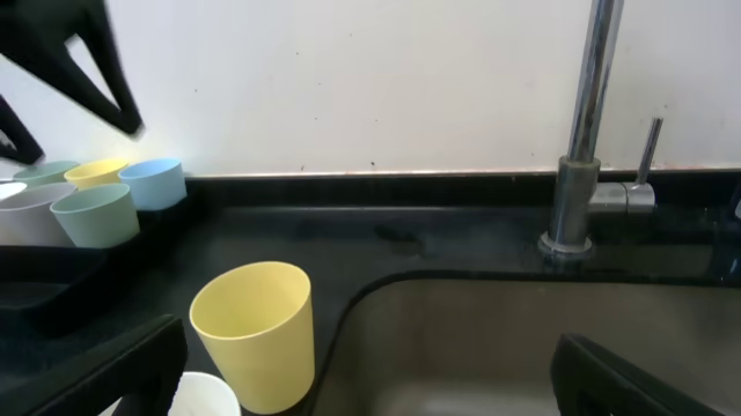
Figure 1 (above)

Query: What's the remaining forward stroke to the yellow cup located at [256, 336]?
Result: about 82 millimetres
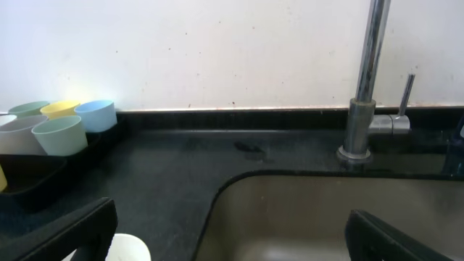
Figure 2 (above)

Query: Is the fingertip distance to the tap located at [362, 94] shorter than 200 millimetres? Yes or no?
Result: no
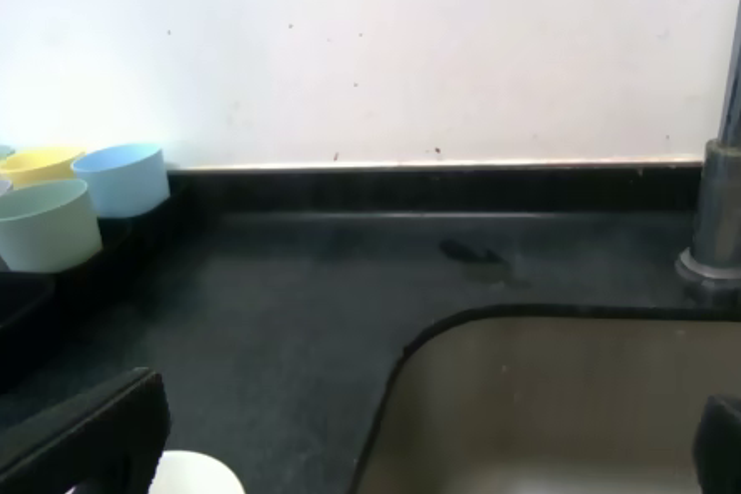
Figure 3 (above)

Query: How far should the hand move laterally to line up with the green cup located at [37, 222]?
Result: left 290 millimetres
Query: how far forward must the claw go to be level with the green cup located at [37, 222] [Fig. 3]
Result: about 269 millimetres
